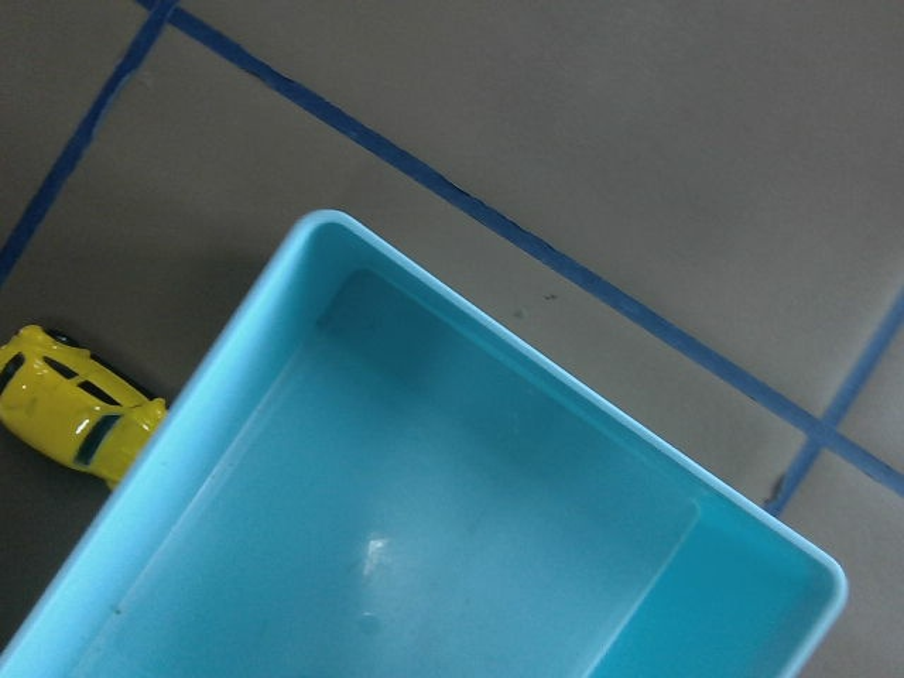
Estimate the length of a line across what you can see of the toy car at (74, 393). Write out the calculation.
Physical span ~ 5.1 cm
Edges: (37, 450), (97, 359)
Span in pixels = sqrt((97 - 37)**2 + (450 - 359)**2) = 109 px
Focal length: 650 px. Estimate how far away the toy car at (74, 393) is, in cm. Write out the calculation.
Depth = focal length * physical span / span in pixels = 650 * 5.1 / 109 = 30.4 cm
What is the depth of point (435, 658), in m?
0.35
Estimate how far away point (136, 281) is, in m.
0.34
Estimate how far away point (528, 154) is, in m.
0.34
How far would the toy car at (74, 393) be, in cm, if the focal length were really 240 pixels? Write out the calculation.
Depth = focal length * physical span / span in pixels = 240 * 5.1 / 109 = 11.2 cm
